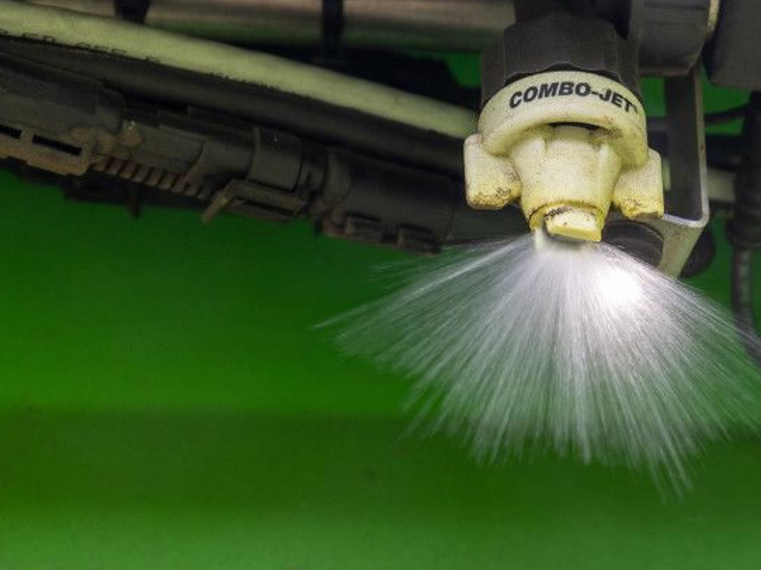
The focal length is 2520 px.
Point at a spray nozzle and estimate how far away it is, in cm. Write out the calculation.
Position in the image: (563, 129)
Edge pixels: (539, 18), (587, 242)
Span in the image = sqrt((587 - 539)^2 + (242 - 18)^2) = 229 px
Real span ≈ 5.5 cm
Distance from the camera = focal length * real span / span in the image = 2520 * 5.5 / 229 = 60.5 cm
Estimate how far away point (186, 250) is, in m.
0.793
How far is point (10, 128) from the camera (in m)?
0.645
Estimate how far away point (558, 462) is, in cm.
76.8
